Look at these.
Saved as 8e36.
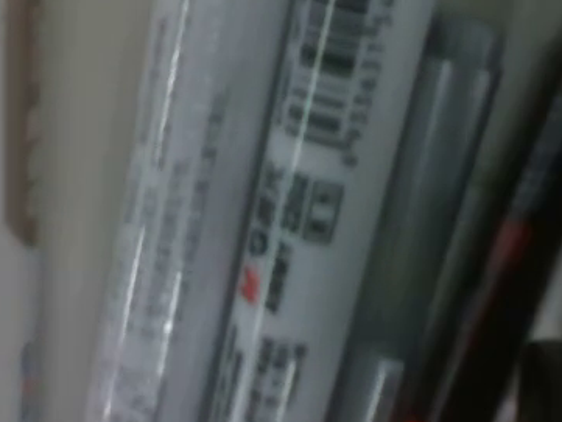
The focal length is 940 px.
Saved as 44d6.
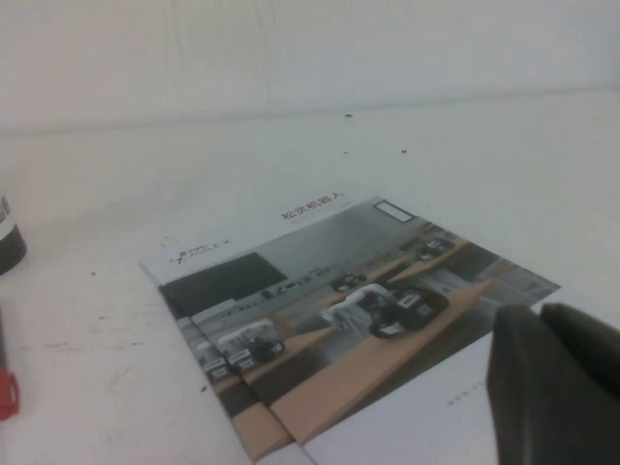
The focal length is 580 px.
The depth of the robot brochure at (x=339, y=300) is 415 millimetres.
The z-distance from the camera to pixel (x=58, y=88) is 775 millimetres.
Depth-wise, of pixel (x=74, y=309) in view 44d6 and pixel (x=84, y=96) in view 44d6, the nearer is pixel (x=74, y=309) in view 44d6.
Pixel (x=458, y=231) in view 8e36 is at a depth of 123 millimetres.
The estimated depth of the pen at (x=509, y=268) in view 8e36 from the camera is 119 millimetres.
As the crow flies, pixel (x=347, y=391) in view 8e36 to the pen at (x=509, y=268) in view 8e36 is 26 millimetres.
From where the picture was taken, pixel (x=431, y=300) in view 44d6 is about 403 millimetres away.
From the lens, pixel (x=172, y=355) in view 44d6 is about 386 millimetres away.
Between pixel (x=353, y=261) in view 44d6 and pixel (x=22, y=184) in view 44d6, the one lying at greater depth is pixel (x=22, y=184) in view 44d6.
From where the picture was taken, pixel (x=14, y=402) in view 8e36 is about 128 millimetres away.
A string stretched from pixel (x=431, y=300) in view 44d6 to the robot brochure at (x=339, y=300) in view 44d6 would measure 64 millimetres.
